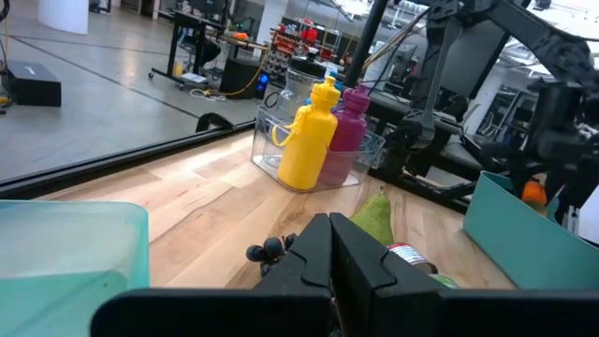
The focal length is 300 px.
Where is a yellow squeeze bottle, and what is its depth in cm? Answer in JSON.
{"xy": [313, 127], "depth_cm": 49.1}
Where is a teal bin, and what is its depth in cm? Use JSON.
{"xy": [547, 260], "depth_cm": 42.0}
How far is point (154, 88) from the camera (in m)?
3.575
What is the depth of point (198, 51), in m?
3.865
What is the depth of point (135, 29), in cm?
534.8
